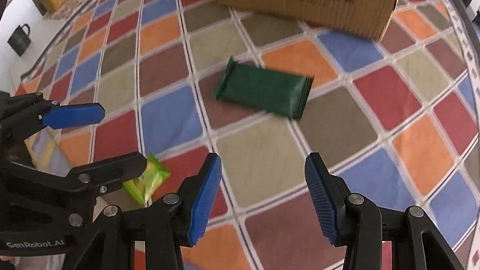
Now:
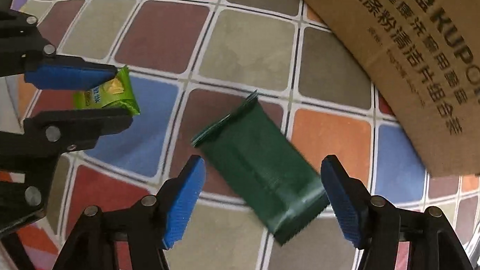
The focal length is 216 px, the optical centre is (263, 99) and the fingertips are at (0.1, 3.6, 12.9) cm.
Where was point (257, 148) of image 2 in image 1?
[250, 79]
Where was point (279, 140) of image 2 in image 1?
[260, 71]
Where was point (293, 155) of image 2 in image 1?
[272, 73]
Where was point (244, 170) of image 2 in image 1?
[251, 93]
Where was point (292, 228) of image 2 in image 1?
[300, 106]
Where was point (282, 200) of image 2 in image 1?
[283, 94]
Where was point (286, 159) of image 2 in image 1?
[269, 76]
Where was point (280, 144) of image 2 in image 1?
[262, 72]
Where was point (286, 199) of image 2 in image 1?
[285, 93]
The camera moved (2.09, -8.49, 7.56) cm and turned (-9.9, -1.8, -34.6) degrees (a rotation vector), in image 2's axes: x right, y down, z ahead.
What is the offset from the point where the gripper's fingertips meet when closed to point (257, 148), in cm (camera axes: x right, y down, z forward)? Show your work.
Same point in image 1: (250, 79)
Lens distortion: small
With the camera's turn undone = (250, 79) rotated by (9.9, 1.8, 34.6) degrees = (281, 41)
Parallax in y = 41 - 148 = -107 px
Pixels from centre = 41 - 99 = -58 px
Depth = (focal length * move down - pixels from centre * move ahead) / parallax = (216 * (-8.49) - (-58) * 7.56) / (-107) = (-1833.84 - (-438.48)) / (-107) = -1395.36 / (-107) = 13.0 cm
Right of the camera = (x - centre x) * depth / focal length = (257 - 263) * 13.0 / 216 = -0.4 cm
Down from the camera = (y - centre y) * depth / focal length = (148 - 99) * 13.0 / 216 = 2.9 cm
From the fingertips = (right, down, depth) - fingertips = (-0.4, 2.9, 13.0) - (0.1, 3.6, 12.9) = (-0.5, -0.7, 0.1) cm
Between the fingers? yes
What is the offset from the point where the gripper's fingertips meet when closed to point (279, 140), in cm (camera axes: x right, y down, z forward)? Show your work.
Same point in image 1: (260, 71)
Lens distortion: small
With the camera's turn undone = (260, 71) rotated by (9.9, 1.8, 34.6) degrees = (295, 39)
Parallax in y = 39 - 140 = -101 px
Pixels from centre = 39 - 99 = -60 px
Depth = (focal length * move down - pixels from centre * move ahead) / parallax = (216 * (-8.49) - (-60) * 7.56) / (-101) = (-1833.84 - (-453.6)) / (-101) = -1380.24 / (-101) = 13.7 cm
Right of the camera = (x - centre x) * depth / focal length = (279 - 263) * 13.7 / 216 = 1.0 cm
Down from the camera = (y - centre y) * depth / focal length = (140 - 99) * 13.7 / 216 = 2.6 cm
From the fingertips = (right, down, depth) - fingertips = (1.0, 2.6, 13.7) - (0.1, 3.6, 12.9) = (0.9, -1.0, 0.8) cm
Between the fingers? maybe
